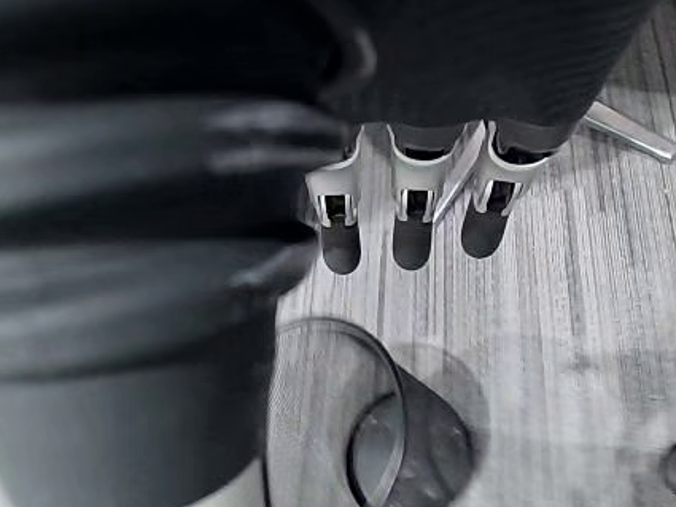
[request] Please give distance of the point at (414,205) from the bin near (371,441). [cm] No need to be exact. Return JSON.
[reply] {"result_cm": 53}
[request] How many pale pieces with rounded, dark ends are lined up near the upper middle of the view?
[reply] Three.
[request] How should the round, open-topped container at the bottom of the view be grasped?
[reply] Gently, by its rim.
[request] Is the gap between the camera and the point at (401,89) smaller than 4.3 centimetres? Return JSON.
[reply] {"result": false}
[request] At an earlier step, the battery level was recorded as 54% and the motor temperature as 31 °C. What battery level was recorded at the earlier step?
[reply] The recorded battery level was 54%.
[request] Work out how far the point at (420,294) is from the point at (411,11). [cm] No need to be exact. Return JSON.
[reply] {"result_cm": 65}
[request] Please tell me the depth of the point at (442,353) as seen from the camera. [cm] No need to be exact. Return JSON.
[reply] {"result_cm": 63}
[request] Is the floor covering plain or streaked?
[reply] Streaked.
